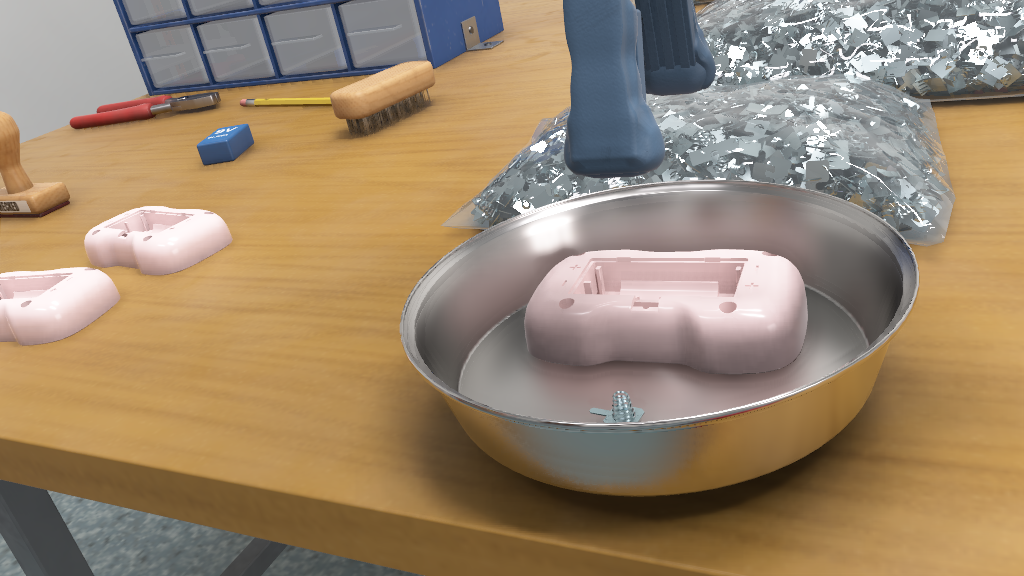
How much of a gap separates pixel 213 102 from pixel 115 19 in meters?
1.59

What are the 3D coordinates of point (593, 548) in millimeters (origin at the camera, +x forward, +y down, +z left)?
(213, 67, -21)

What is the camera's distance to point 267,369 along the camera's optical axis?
0.33m

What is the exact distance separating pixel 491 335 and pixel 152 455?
0.410 feet

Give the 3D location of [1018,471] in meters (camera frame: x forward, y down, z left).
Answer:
(0.209, 0.046, -0.127)

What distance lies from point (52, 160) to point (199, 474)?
2.009ft

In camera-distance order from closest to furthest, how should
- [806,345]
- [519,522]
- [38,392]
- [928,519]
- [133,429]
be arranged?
[928,519]
[519,522]
[806,345]
[133,429]
[38,392]

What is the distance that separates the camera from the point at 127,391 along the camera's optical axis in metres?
0.34

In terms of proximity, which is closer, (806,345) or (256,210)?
(806,345)

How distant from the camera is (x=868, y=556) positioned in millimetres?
195

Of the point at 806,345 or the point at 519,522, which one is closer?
the point at 519,522

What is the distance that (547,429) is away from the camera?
20.0 centimetres

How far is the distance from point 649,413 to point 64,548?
0.79 meters

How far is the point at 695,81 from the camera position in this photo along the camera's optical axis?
0.881 ft

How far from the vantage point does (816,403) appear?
0.648ft

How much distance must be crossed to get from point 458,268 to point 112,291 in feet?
0.74

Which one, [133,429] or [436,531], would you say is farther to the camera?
[133,429]

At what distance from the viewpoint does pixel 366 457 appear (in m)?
0.27

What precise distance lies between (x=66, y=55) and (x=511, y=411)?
7.145 feet

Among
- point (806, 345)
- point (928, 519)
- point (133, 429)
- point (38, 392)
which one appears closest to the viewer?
point (928, 519)

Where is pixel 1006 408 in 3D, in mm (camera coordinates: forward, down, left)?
(231, 33, -137)

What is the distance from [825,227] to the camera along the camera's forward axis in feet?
0.90

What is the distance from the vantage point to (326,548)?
0.26m
